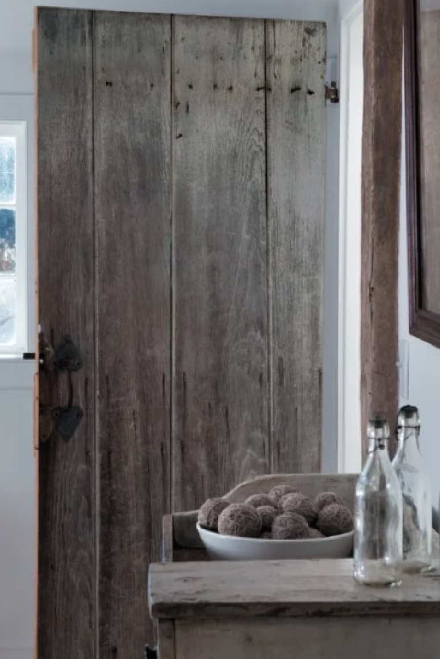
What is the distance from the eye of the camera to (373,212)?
2.07 meters

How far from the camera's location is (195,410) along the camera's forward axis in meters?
2.91

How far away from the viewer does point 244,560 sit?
149cm

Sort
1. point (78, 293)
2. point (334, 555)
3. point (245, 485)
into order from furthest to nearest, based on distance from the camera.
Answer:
point (78, 293) > point (245, 485) > point (334, 555)

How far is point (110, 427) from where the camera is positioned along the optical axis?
2.87 meters

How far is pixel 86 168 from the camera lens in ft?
9.32

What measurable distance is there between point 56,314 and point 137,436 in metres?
0.39

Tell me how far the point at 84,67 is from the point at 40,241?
47 centimetres

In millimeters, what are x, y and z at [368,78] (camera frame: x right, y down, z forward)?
(282, -478, 2074)

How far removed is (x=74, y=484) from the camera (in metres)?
2.85

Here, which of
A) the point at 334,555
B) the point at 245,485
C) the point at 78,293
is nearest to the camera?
the point at 334,555

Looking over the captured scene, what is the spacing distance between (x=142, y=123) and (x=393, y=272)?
104 centimetres

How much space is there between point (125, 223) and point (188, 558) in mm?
1346

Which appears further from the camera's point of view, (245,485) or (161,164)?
(161,164)

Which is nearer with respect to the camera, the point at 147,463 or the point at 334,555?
the point at 334,555

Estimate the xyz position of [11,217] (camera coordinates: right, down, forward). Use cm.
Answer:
(-62, -34, 328)

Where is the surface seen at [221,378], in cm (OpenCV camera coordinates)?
(0, 13, 291)

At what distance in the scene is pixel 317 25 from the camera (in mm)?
2897

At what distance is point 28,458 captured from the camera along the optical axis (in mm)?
3204

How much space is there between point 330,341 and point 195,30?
92 centimetres

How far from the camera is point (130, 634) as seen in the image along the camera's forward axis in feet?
9.43

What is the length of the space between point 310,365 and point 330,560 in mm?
1529

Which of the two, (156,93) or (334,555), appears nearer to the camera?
(334,555)
